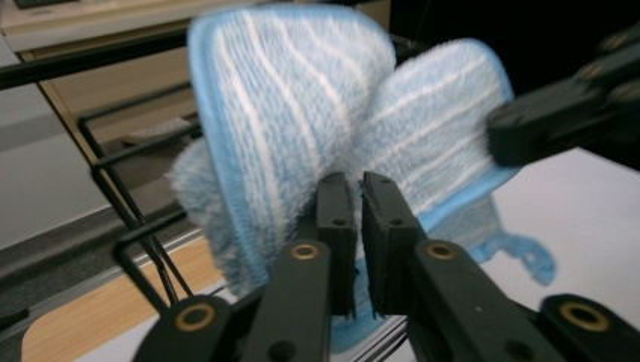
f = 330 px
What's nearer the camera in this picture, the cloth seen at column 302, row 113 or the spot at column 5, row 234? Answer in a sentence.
The cloth seen at column 302, row 113 is the nearer one.

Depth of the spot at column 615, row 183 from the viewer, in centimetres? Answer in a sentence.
It's about 48.5 cm away.

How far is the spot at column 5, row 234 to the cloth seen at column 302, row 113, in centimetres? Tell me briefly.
Roughly 150.7 cm.

